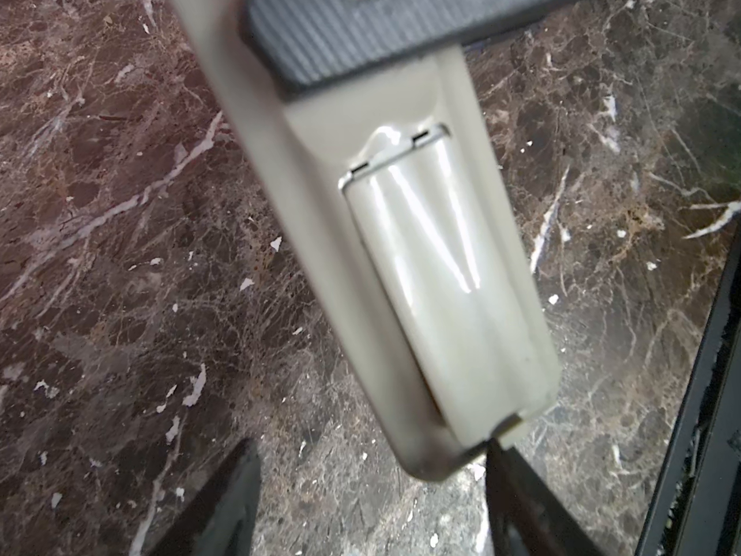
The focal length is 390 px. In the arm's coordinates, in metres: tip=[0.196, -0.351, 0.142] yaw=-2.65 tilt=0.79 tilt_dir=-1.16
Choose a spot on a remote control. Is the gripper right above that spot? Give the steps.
Remote control: pixel (431, 272)
Going straight down, the gripper lands at: (346, 411)
Gap right in the picture ≈ 0.010 m
Gap up in the picture ≈ 0.036 m
Picture right, in the arm's axes = (cos(yaw), sin(yaw)) = (cos(-2.65), sin(-2.65)) = (-0.882, -0.472)
Picture up, in the arm's axes = (-sin(yaw), cos(yaw)) = (0.472, -0.882)
Move = gap right × picture right + gap up × picture up = 0.010 × (-0.882, -0.472) + 0.036 × (0.472, -0.882) = (0.008, -0.036) m
New position = tip + move = (0.196, -0.351) + (0.008, -0.036) = (0.204, -0.387) m
Distance to move = √(0.008² + (-0.036)²) = 0.037 m
Lined up (within 0.02 m)? 0.037 ≥ 0.02, so no
